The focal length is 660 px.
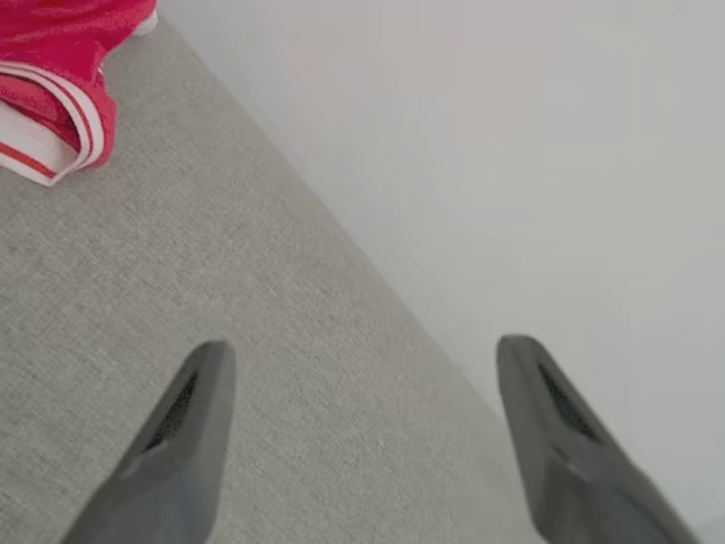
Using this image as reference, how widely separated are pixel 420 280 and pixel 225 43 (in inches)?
11.44

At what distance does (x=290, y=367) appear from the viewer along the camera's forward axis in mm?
310

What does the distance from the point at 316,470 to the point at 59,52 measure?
201 millimetres

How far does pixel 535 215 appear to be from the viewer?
0.613 meters

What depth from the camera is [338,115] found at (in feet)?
1.910

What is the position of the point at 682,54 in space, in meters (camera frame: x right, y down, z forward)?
(0.257, -0.175, 0.520)

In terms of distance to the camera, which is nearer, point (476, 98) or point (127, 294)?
point (127, 294)

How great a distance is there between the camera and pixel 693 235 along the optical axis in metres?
0.606

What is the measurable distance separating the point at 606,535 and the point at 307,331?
0.898 feet

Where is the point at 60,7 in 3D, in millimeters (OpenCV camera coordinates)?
(-115, -100, 247)

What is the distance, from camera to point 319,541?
10.64 inches

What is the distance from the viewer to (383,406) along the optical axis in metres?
0.364

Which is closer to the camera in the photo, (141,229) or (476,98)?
(141,229)

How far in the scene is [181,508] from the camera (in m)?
0.080

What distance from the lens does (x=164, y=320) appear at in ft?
0.857

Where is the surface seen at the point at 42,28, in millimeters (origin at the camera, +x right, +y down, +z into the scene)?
(-121, -92, 246)

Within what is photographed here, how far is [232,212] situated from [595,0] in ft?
1.144

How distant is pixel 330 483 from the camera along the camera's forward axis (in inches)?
11.55

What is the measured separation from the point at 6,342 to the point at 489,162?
46.0 cm

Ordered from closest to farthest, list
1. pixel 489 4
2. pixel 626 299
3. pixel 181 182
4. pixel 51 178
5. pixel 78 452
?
pixel 78 452
pixel 51 178
pixel 181 182
pixel 489 4
pixel 626 299

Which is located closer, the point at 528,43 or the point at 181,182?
the point at 181,182

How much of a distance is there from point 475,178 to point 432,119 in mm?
69

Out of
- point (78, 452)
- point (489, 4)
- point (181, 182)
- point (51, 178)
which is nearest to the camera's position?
point (78, 452)
